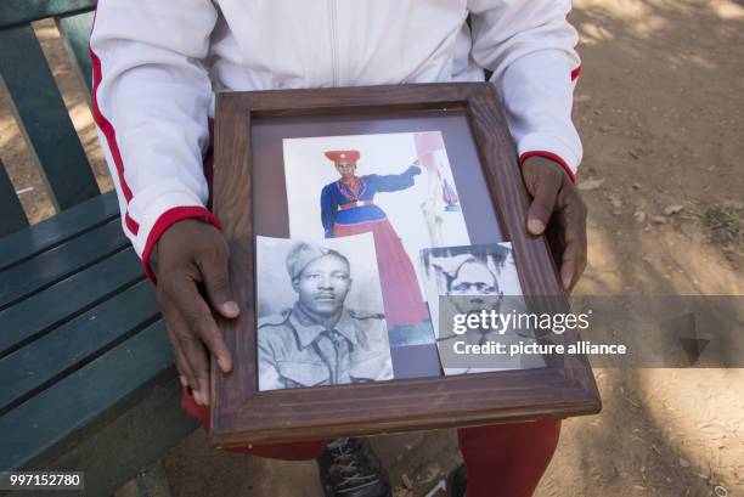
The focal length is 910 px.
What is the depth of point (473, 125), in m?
1.22
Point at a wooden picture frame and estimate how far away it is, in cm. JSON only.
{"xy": [381, 396], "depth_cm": 99.2}
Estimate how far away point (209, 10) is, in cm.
125.0
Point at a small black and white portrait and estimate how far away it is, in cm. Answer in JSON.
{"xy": [320, 314], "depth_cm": 103.9}
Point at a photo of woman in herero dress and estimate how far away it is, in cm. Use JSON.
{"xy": [389, 248], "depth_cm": 109.2}
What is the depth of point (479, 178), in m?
1.18
